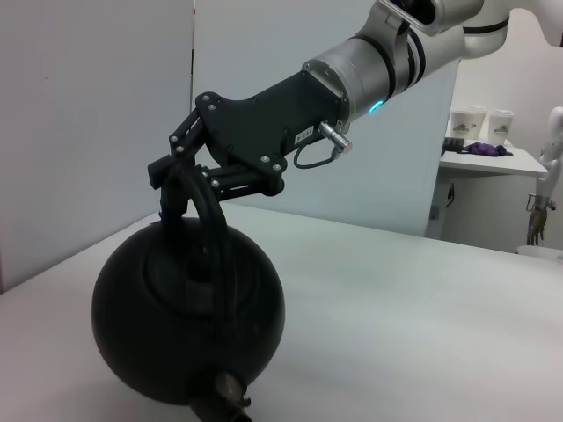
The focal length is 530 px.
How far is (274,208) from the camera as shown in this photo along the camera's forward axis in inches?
35.31

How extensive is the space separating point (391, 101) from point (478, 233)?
140.8 centimetres

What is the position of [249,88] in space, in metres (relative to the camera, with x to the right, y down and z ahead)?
(-0.041, -0.199, 0.852)

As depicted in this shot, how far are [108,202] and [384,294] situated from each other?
0.37 m

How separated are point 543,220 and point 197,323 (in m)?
2.34

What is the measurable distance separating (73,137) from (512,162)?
1.67 m

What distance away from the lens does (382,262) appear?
27.98 inches

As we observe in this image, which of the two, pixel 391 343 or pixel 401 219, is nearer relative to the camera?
pixel 391 343

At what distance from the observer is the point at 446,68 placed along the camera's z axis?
30.11 inches

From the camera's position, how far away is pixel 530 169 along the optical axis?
1816mm

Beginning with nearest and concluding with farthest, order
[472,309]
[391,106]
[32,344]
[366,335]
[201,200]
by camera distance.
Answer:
1. [201,200]
2. [32,344]
3. [366,335]
4. [472,309]
5. [391,106]

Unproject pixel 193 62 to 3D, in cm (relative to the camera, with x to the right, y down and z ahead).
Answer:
(-13.3, -24.3, 86.7)

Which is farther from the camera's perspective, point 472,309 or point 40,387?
point 472,309

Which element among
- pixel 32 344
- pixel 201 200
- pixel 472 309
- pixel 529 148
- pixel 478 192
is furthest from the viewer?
pixel 529 148

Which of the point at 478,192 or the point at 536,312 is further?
the point at 478,192

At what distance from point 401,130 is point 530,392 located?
1.455 ft

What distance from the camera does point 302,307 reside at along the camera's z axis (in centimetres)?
57.0

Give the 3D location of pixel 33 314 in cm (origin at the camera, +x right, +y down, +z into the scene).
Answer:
(-23.0, 9.7, 51.5)

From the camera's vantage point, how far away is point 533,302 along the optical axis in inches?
24.79

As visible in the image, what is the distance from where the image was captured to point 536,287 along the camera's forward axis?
673 millimetres

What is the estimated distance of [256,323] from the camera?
1.073 ft

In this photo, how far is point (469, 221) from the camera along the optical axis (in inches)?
77.90

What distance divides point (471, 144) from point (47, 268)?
69.78 inches
